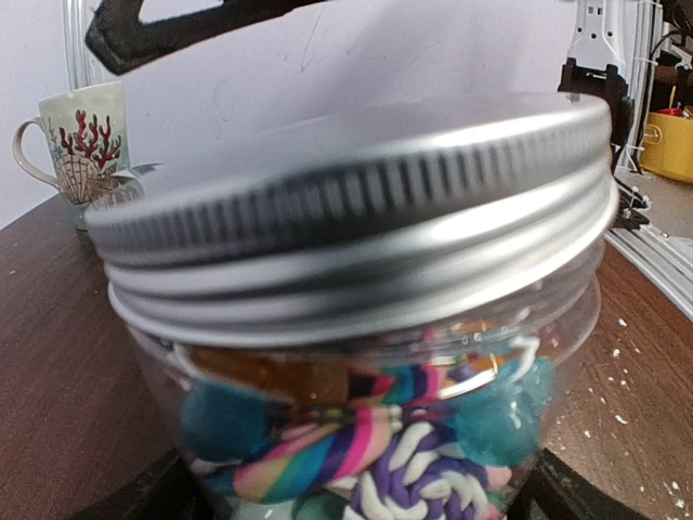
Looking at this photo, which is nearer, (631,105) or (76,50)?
(631,105)

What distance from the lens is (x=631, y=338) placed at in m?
0.17

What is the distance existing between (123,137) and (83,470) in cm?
31.8

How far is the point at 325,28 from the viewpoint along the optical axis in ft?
1.55

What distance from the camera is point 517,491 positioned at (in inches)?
2.85

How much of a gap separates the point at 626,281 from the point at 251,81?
1.848 feet

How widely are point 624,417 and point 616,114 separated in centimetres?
31.2

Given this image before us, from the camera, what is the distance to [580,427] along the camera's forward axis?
0.402 feet

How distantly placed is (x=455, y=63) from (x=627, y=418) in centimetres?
54.0

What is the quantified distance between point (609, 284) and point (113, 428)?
11.92 inches

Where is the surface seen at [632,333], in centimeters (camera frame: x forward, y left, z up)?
(17.1, -16.4, -3.7)

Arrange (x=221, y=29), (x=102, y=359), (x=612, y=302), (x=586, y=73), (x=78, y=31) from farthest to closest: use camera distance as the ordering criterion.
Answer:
1. (x=78, y=31)
2. (x=586, y=73)
3. (x=612, y=302)
4. (x=102, y=359)
5. (x=221, y=29)

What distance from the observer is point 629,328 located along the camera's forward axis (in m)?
0.17

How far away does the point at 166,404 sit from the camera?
13.4 centimetres

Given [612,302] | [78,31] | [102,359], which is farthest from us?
[78,31]

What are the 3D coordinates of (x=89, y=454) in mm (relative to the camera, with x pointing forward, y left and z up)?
(107, 107, -74)

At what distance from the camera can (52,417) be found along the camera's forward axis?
118mm

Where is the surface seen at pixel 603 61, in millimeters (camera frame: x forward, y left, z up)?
(272, -255, 215)

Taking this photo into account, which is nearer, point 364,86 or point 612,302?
point 612,302

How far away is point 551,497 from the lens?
0.195 ft

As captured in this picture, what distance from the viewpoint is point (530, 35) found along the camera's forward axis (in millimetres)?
457

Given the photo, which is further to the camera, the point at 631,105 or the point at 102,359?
the point at 631,105

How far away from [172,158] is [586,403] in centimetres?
67.4
